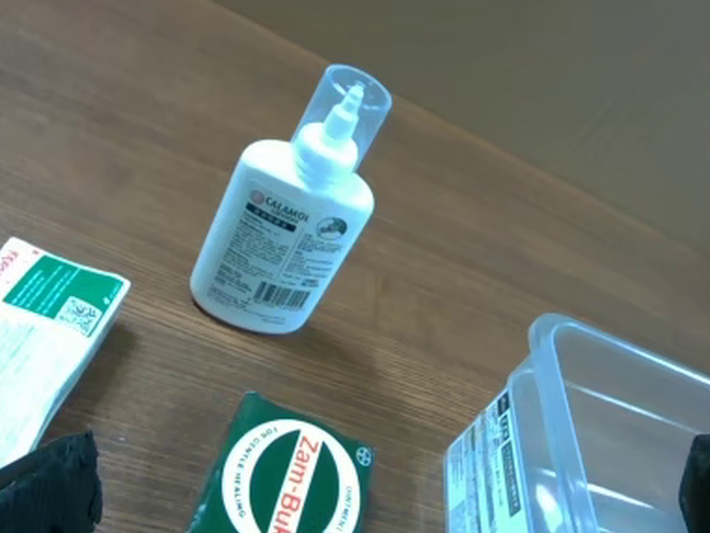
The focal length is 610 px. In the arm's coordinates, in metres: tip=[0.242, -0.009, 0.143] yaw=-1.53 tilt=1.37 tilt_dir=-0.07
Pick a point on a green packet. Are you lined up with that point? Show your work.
Green packet: at (287, 483)
Where the gripper would land if lowered straight down: below the image
Offset right in the image ≈ 0.024 m
Offset up in the image ≈ 0.071 m
Image right, in the arm's axes = (cos(yaw), sin(yaw)) = (cos(-1.53), sin(-1.53)) = (0.041, -0.999)
Image up, in the arm's axes = (-sin(yaw), cos(yaw)) = (0.999, 0.041)
Move = offset right * image right + offset up * image up = 0.024 * (0.041, -0.999) + 0.071 * (0.999, 0.041) = (0.072, -0.021) m
Target = tip + move = (0.242, -0.009) + (0.072, -0.021) = (0.314, -0.030) m
Length of the move = sqrt(0.072^2 + (-0.021)^2) = 0.075 m
Lined up (within 0.02 m)? 0.075 >= 0.02, so no
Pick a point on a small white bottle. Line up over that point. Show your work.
Small white bottle: at (295, 209)
Where the gripper would land if lowered straight down: below the image
Offset right in the image ≈ -0.009 m
Offset up in the image ≈ 0.159 m
Image right, in the arm's axes = (cos(yaw), sin(yaw)) = (cos(-1.53), sin(-1.53)) = (0.041, -0.999)
Image up, in the arm's axes = (-sin(yaw), cos(yaw)) = (0.999, 0.041)
Move = offset right * image right + offset up * image up = -0.009 * (0.041, -0.999) + 0.159 * (0.999, 0.041) = (0.158, 0.016) m
Target = tip + move = (0.242, -0.009) + (0.158, 0.016) = (0.400, 0.007) m
Length of the move = sqrt(0.158^2 + 0.016^2) = 0.159 m
Lined up before moving (within 0.02 m)? 0.159 >= 0.02, so no
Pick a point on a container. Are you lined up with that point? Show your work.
Container: at (606, 407)
Where the gripper would land if lowered straight down: below the image
Offset right in the image ≈ 0.171 m
Offset up in the image ≈ 0.133 m
Image right, in the arm's axes = (cos(yaw), sin(yaw)) = (cos(-1.53), sin(-1.53)) = (0.041, -0.999)
Image up, in the arm's axes = (-sin(yaw), cos(yaw)) = (0.999, 0.041)
Move = offset right * image right + offset up * image up = 0.171 * (0.041, -0.999) + 0.133 * (0.999, 0.041) = (0.140, -0.165) m
Target = tip + move = (0.242, -0.009) + (0.140, -0.165) = (0.382, -0.174) m
Length of the move = sqrt(0.140^2 + (-0.165)^2) = 0.216 m
Lined up (within 0.02 m)? 0.216 >= 0.02, so no
